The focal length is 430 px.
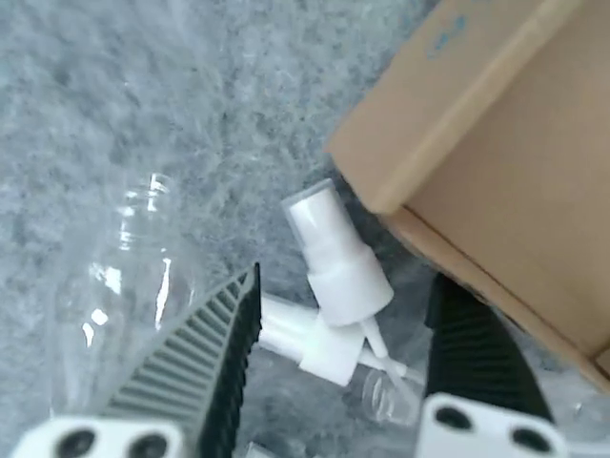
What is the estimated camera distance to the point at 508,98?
0.385 feet

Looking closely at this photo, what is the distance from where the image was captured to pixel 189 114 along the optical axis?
0.389 ft

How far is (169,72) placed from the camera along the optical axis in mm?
114

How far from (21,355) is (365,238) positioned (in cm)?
13.3

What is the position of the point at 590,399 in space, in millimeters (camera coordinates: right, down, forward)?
(109, 64, 160)

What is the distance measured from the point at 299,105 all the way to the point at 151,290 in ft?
0.254

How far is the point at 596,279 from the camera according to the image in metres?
0.140

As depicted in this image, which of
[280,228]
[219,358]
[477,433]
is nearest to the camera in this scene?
[477,433]

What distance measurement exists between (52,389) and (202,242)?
3.63 inches

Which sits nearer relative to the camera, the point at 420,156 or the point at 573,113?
the point at 420,156

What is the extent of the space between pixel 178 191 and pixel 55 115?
0.038 metres

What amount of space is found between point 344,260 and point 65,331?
0.106 m

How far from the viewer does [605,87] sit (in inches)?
4.49

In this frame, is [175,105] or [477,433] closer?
[477,433]

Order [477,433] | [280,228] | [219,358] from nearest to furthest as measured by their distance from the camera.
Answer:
[477,433] < [219,358] < [280,228]

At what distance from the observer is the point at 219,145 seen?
12.2cm

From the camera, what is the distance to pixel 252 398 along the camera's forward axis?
16.6 cm

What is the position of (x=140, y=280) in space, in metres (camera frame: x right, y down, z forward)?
(-0.051, 0.017, 0.142)

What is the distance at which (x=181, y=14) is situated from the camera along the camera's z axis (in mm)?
108

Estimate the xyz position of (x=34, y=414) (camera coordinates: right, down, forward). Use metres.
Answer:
(-0.105, 0.075, 0.173)

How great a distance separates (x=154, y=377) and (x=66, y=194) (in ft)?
0.229

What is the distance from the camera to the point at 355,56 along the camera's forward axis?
0.364 ft
